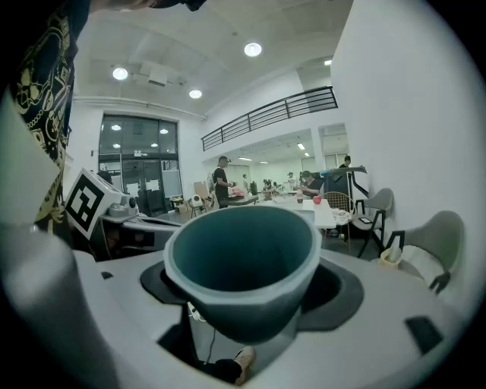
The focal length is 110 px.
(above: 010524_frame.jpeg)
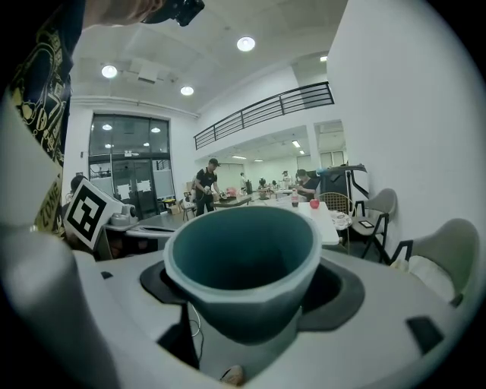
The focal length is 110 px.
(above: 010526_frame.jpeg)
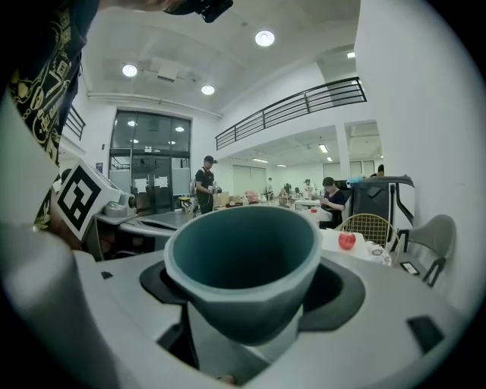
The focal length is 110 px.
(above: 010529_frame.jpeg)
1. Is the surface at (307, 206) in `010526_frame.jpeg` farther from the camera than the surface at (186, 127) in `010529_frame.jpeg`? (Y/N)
N
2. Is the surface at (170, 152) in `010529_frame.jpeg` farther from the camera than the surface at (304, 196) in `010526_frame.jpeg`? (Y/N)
Y
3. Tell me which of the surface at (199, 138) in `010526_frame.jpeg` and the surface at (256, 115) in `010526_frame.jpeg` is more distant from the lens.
the surface at (199, 138) in `010526_frame.jpeg`
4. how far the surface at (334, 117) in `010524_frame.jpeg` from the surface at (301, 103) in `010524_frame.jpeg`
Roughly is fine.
1.1 metres
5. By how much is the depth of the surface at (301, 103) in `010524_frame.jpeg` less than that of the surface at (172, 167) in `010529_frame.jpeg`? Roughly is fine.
1.8 metres
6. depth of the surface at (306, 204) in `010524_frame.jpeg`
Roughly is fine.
1.0 metres
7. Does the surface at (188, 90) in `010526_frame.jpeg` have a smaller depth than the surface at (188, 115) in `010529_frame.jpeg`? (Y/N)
Y
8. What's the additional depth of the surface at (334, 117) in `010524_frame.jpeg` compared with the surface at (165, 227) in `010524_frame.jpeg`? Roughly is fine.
2.2 metres
